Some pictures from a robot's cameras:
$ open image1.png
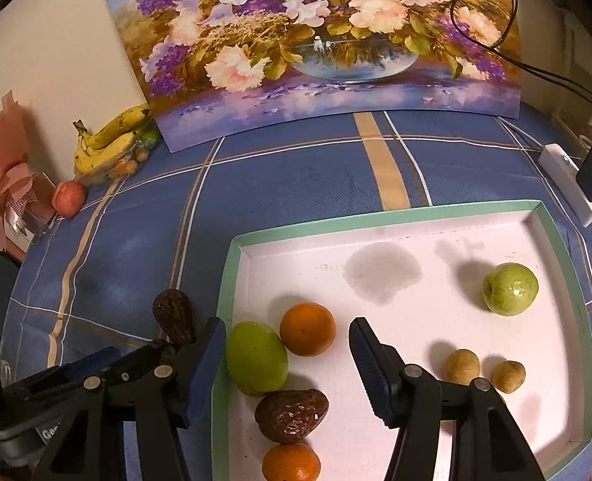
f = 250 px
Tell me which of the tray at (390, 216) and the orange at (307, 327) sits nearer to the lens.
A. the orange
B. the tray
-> A.
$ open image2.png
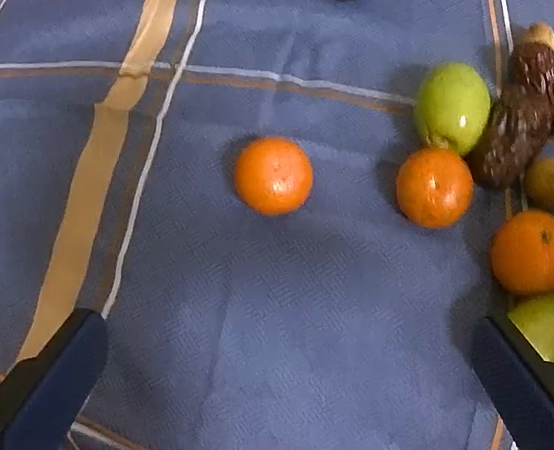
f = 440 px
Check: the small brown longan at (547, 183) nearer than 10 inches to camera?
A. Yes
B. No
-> A.
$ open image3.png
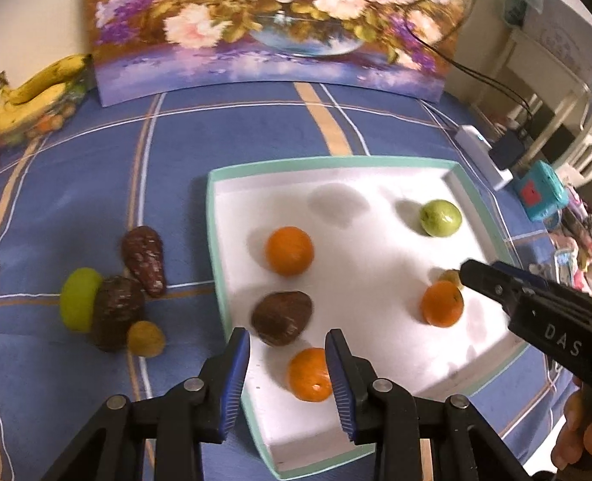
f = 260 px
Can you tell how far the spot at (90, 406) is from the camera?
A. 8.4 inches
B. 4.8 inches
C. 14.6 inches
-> B.
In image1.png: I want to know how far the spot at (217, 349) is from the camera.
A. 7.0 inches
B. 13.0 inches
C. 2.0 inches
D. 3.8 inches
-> D.
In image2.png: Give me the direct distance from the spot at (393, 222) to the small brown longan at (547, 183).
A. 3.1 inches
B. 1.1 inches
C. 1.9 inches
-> A.
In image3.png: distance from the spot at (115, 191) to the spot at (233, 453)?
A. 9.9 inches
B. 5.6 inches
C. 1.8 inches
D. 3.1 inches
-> A.
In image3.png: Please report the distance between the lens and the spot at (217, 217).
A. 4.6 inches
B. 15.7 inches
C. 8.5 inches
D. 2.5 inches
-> C.
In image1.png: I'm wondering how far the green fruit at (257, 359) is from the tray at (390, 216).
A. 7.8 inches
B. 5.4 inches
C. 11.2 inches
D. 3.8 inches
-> B.
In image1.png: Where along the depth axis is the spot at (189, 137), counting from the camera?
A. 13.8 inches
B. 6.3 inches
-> A.
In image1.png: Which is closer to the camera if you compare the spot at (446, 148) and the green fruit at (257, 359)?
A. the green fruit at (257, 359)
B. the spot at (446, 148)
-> A.
